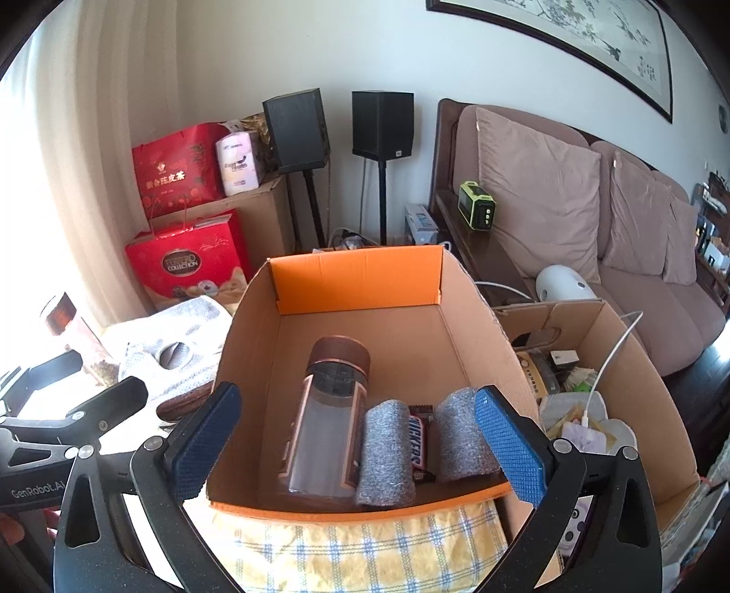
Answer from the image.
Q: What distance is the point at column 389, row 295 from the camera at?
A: approx. 38.9 cm
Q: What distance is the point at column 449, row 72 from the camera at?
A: approx. 70.4 cm
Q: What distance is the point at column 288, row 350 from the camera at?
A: approx. 35.0 cm
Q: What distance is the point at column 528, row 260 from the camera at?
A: approx. 70.7 cm
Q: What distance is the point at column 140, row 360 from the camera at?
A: approx. 29.5 cm
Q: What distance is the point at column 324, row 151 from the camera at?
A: approx. 66.5 cm
